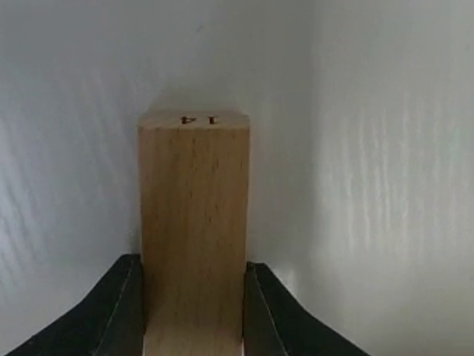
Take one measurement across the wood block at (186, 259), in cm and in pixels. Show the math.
Real size ≈ 2.3 cm
Opposite edges: (142, 259), (245, 259)
Apparent size = 245 - 142 = 103 px
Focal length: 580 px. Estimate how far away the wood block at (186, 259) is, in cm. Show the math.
Distance from the camera = focal length · real size / apparent size = 580 · 2.3 / 103 = 13.0 cm
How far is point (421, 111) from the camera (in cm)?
13.7
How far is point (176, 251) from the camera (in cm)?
12.8
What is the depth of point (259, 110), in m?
0.137
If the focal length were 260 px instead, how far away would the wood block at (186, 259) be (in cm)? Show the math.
Distance from the camera = focal length · real size / apparent size = 260 · 2.3 / 103 = 5.8 cm
